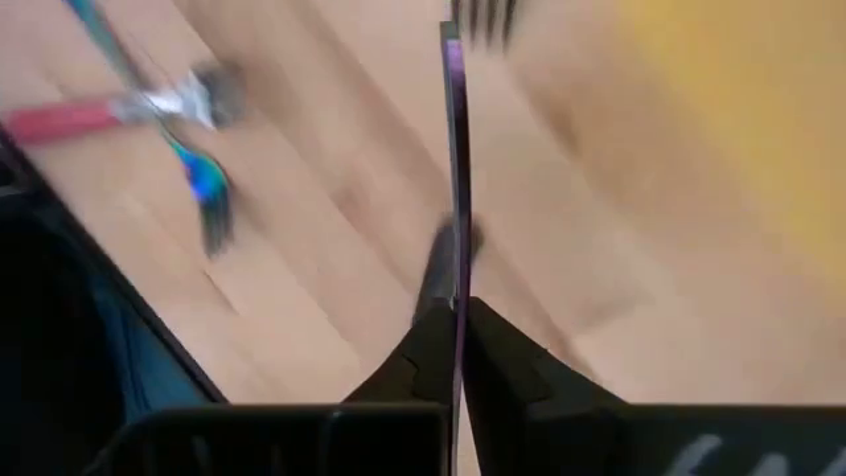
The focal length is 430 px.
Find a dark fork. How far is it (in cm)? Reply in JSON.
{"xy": [504, 19], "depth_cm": 15.1}
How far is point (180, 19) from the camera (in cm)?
19.8
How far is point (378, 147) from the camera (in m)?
0.181
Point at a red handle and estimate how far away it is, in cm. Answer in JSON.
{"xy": [48, 123], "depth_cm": 24.0}
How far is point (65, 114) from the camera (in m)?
0.234
